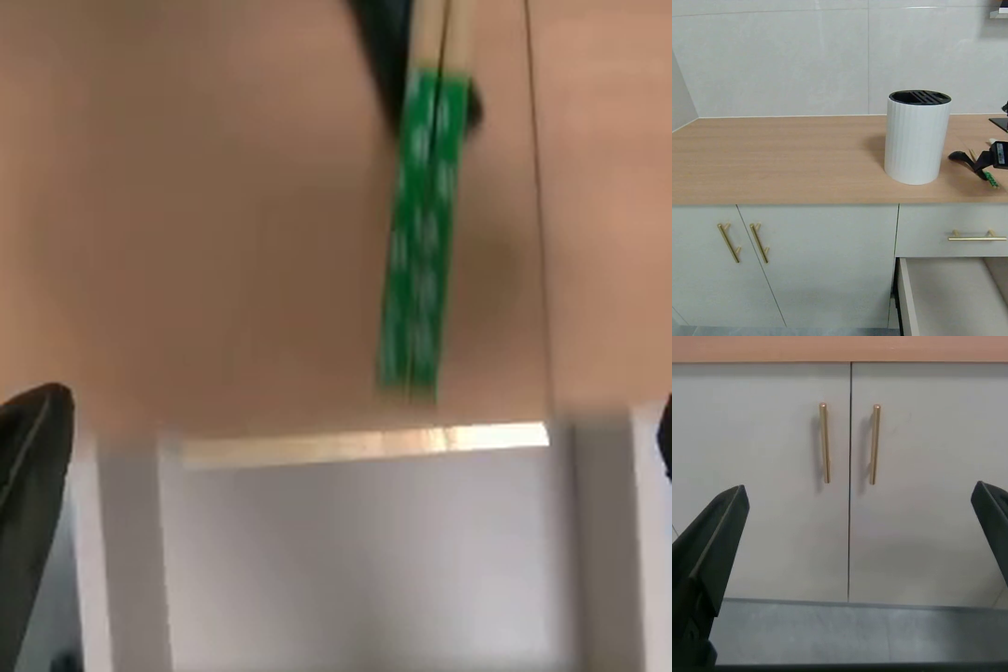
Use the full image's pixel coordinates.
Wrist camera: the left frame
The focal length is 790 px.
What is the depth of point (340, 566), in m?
0.613
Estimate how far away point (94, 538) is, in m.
0.501
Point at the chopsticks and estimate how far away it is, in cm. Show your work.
Position in the image: (419, 241)
Edge pixels: (394, 194), (455, 201)
Size in pixels = √((455 - 394)² + (201 - 194)²) = 61 px
Physical size ≈ 1.6 cm
Depth = focal length · physical size / size in pixels = 790 · 1.6 / 61 = 20.7 cm
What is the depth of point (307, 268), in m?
0.216
